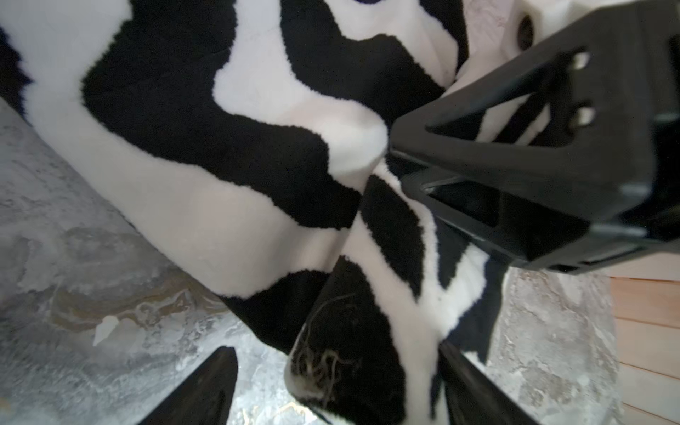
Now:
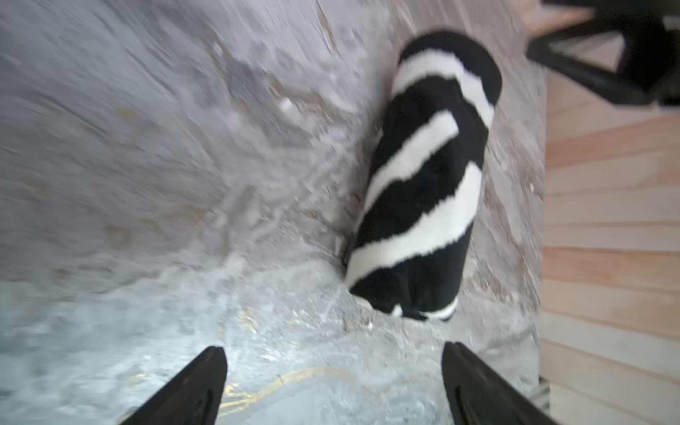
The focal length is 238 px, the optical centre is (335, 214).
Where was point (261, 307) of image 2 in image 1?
out of view
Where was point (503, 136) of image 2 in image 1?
hidden
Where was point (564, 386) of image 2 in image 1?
out of view
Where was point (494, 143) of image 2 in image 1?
hidden
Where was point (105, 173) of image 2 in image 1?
out of view
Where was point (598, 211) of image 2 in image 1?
out of view
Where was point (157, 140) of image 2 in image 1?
out of view
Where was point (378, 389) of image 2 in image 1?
out of view
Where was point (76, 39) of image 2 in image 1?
out of view
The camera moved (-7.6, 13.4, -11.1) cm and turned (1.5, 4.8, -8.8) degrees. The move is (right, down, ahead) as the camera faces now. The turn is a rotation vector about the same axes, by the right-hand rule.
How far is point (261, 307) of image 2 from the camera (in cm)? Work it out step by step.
Same point in image 1: out of view, so can't triangulate
Estimated depth ≈ 19.5 cm
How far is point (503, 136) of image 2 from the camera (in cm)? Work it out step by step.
Same point in image 1: hidden, so can't triangulate
Estimated depth ≈ 42.5 cm
